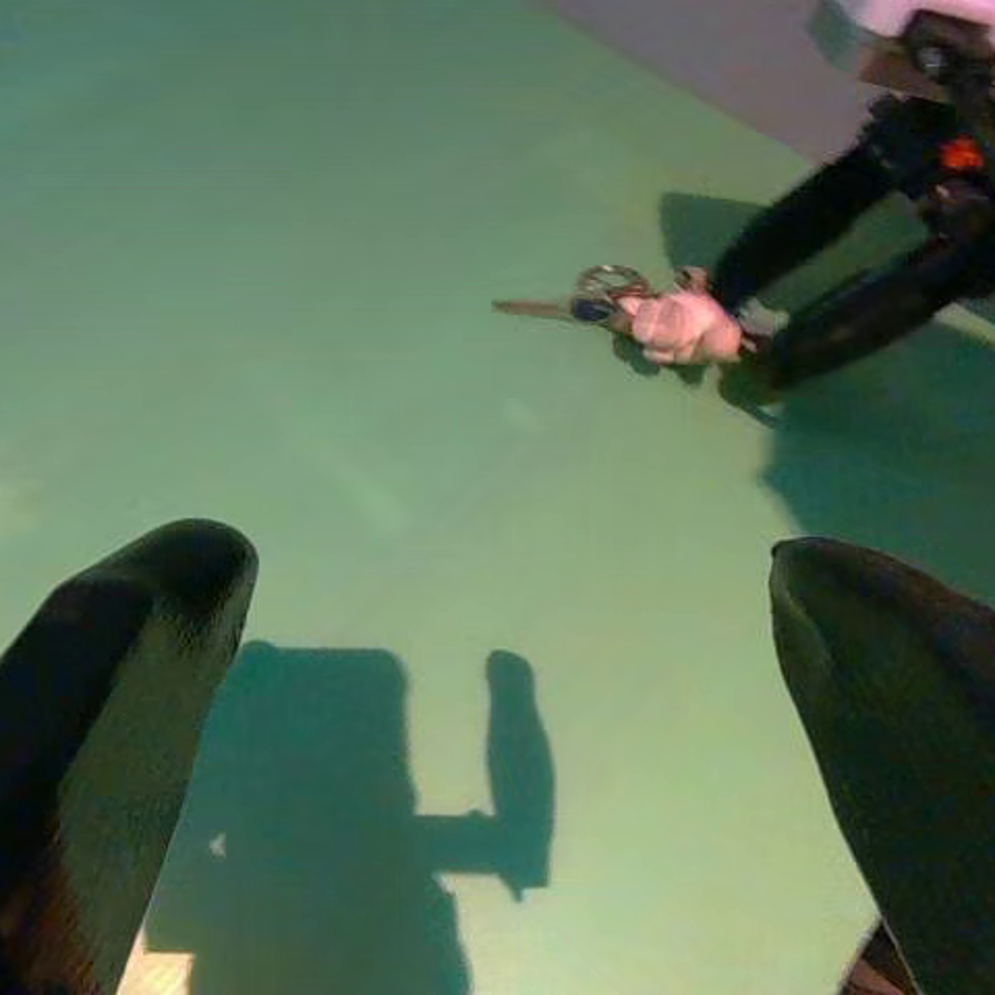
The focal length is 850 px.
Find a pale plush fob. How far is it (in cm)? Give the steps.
Position in the image: (680, 330)
Opposite edges: (631, 327), (738, 327)
Span in pixels = 738 - 631 = 107 px
Actual span ≈ 3.7 cm
Depth = focal length * actual span / span in pixels = 850 * 3.7 / 107 = 29.4 cm
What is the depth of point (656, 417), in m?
0.30
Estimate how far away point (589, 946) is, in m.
0.21
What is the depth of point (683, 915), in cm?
21.9
